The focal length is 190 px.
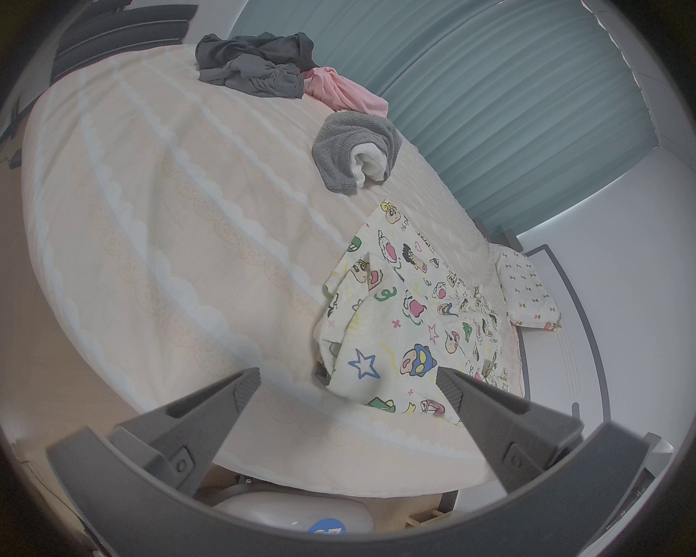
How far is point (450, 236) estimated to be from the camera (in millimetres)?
523

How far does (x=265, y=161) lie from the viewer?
19.4cm

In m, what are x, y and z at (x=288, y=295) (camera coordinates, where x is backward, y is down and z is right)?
(-0.150, 0.014, -0.048)

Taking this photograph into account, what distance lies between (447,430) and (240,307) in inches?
11.93

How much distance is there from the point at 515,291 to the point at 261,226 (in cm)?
124.5

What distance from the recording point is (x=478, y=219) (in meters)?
1.44

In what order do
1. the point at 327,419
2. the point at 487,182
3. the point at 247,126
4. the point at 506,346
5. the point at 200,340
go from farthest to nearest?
the point at 487,182 > the point at 506,346 > the point at 247,126 > the point at 327,419 > the point at 200,340

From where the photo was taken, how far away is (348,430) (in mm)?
131

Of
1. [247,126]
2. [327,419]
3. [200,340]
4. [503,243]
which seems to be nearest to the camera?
[200,340]

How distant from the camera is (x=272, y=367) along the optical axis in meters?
0.12

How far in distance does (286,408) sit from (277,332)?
5.6cm

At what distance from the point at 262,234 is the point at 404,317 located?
14.7 cm

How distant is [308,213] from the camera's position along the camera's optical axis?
0.20 meters

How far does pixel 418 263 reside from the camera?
11.88 inches

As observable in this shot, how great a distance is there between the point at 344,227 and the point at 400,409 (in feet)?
0.69

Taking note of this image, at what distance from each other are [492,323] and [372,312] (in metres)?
0.52

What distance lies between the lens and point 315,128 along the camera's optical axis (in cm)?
30.3

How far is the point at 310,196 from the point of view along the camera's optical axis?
217 mm

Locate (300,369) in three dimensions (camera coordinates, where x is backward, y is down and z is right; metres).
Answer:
(-0.131, 0.069, -0.035)

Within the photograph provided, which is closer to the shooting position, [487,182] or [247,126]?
[247,126]

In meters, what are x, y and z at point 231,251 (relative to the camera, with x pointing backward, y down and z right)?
(-0.133, -0.021, -0.090)

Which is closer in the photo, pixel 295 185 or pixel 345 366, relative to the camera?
pixel 345 366

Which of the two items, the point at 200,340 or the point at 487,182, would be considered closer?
the point at 200,340
